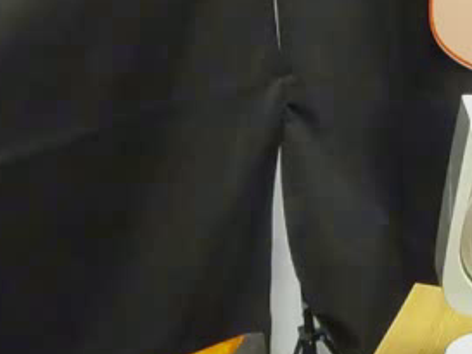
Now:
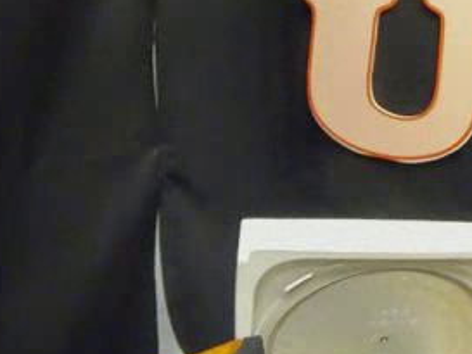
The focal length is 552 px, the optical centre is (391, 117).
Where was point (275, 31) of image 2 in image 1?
out of view
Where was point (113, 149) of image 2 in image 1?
[244, 81]
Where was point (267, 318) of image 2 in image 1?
out of view
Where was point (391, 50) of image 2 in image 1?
out of view
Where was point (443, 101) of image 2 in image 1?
out of view
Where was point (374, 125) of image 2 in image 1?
out of view
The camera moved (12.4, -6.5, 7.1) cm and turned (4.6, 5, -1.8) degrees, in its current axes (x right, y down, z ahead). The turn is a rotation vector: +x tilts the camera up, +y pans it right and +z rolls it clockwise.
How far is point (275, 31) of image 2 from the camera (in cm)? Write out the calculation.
Same point in image 1: out of view, so can't triangulate
Depth: about 86.3 cm
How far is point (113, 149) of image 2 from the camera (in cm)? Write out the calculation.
Same point in image 1: (244, 81)
Lens distortion: too large to triangulate
Depth: about 80.8 cm
